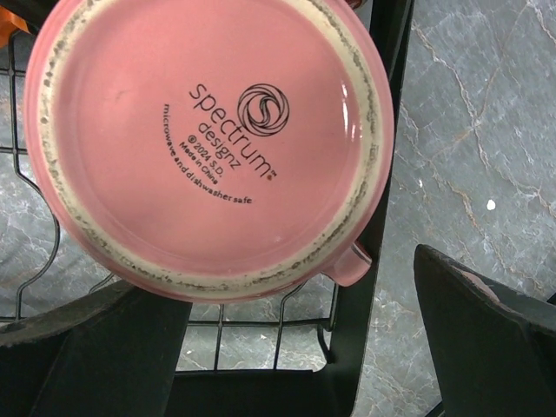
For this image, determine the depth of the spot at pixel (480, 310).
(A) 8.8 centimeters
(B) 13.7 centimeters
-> (A) 8.8 centimeters
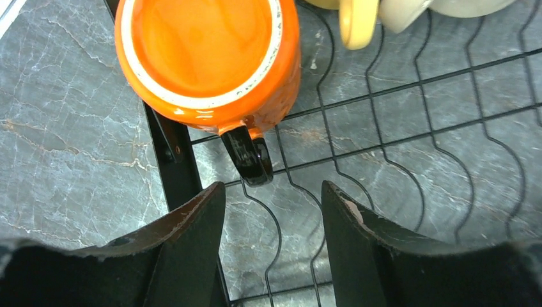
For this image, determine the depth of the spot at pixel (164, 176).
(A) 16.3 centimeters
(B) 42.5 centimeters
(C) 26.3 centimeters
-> (A) 16.3 centimeters
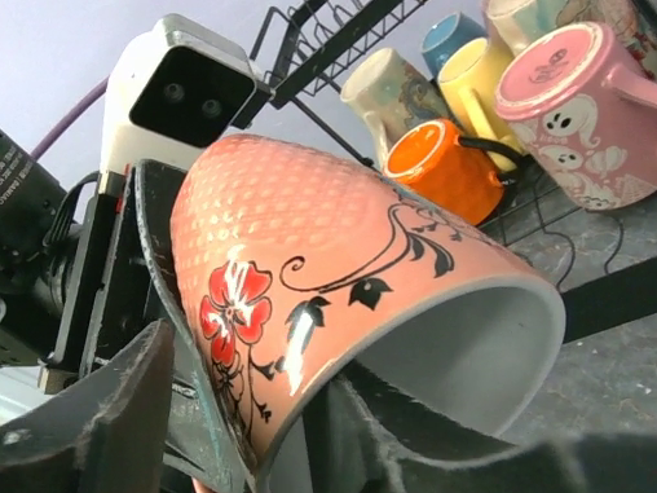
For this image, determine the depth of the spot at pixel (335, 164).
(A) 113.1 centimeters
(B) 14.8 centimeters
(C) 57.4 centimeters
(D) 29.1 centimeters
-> (B) 14.8 centimeters
